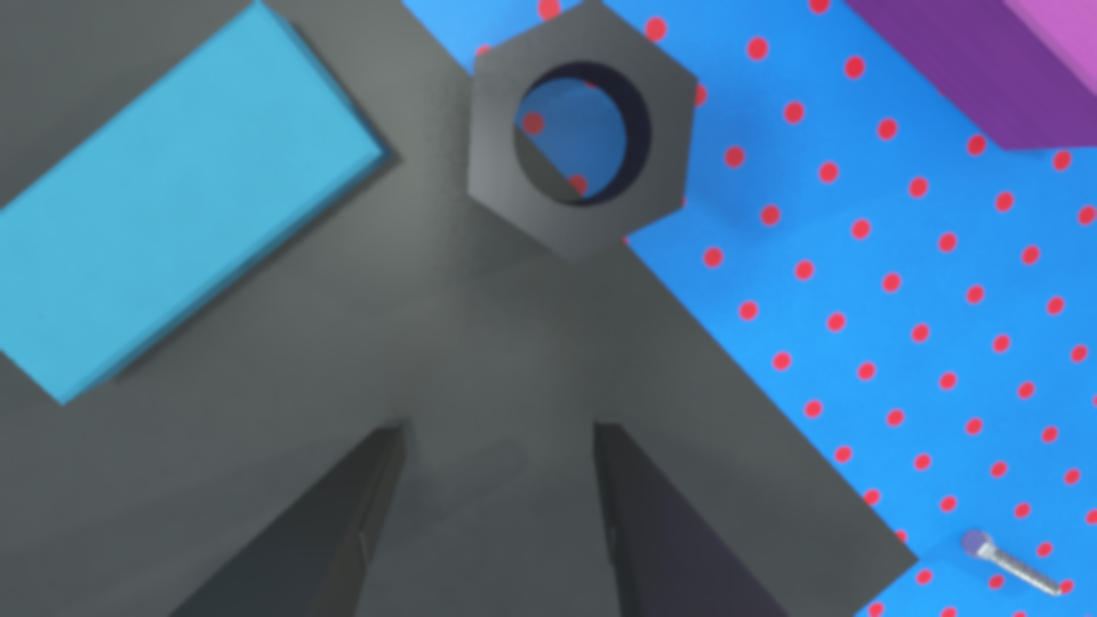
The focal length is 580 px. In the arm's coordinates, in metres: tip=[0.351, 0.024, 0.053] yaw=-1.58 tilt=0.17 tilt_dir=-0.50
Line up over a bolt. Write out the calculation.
Bolt: at (1007, 561)
Spot straight below the gripper: (498, 424)
Gap right in the picture ≈ 0.130 m
Gap up in the picture ≈ -0.044 m
Picture right, in the arm's axes = (cos(yaw), sin(yaw)) = (cos(-1.58), sin(-1.58)) = (-0.009, -1.000)
Picture up, in the arm's axes = (-sin(yaw), cos(yaw)) = (1.000, -0.009)
Move = gap right × picture right + gap up × picture up = 0.130 × (-0.009, -1.000) + (-0.044) × (1.000, -0.009) = (-0.045, -0.130) m
New position = tip + move = (0.351, 0.024) + (-0.045, -0.130) = (0.306, -0.106) m
Distance to move = √((-0.045)² + (-0.130)²) = 0.138 m
Lined up to begin with (within 0.02 m)? 0.138 ≥ 0.02, so no
